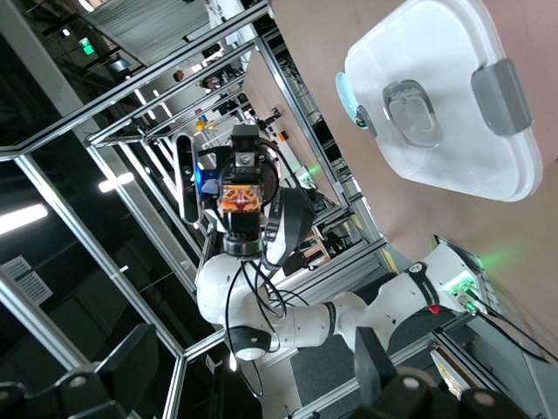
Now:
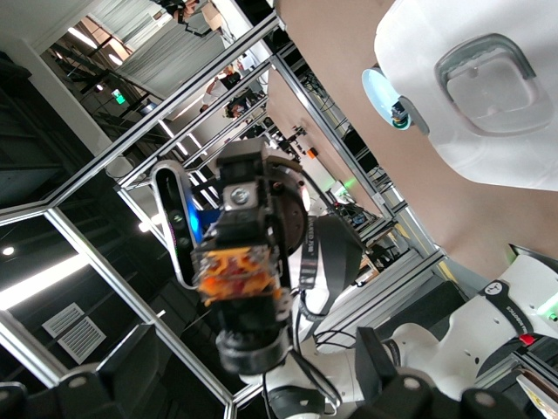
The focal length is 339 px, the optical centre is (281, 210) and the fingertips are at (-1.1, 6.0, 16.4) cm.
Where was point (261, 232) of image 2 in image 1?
[257, 179]
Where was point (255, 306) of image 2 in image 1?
[248, 218]
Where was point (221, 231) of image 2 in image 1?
[234, 176]
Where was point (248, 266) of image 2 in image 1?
[248, 196]
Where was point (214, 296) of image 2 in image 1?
[227, 210]
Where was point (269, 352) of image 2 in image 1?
[253, 244]
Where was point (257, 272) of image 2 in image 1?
[253, 200]
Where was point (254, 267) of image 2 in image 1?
[251, 197]
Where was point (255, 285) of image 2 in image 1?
[251, 206]
